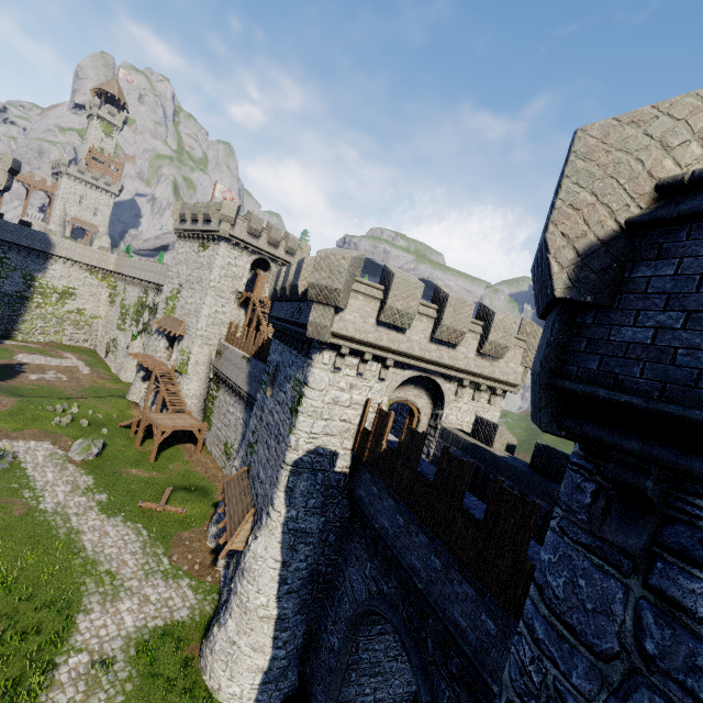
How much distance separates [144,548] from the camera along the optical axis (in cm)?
1948

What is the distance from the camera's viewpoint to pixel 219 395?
34281 mm

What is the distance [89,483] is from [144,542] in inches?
290

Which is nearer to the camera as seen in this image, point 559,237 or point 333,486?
point 559,237

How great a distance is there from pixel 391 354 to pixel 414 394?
2957 millimetres

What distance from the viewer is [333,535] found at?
14.5 m

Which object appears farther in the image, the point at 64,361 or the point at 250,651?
the point at 64,361

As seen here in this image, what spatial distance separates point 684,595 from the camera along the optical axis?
9.34ft

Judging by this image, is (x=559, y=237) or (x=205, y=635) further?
(x=205, y=635)

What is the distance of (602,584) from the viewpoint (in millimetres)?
3367

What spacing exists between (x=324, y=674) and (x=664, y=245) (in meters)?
17.3

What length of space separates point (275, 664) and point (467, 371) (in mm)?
13773

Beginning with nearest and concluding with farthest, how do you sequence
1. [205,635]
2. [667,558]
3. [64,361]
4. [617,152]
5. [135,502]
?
[667,558] < [617,152] < [205,635] < [135,502] < [64,361]

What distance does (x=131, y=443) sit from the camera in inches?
1211

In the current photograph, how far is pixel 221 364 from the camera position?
112 ft

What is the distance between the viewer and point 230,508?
676 inches

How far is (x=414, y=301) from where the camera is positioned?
1331 cm

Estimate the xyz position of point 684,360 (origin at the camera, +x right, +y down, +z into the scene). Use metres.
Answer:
(2.67, 0.07, 2.82)

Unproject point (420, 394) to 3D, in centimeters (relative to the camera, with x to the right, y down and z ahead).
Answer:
(313, 198, 1605)

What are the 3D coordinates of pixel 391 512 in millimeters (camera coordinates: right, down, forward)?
(1289, 5175, 11305)

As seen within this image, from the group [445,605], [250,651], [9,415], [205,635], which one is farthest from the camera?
[9,415]

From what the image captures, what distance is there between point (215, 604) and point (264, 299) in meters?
25.5

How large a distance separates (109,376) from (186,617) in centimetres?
4030
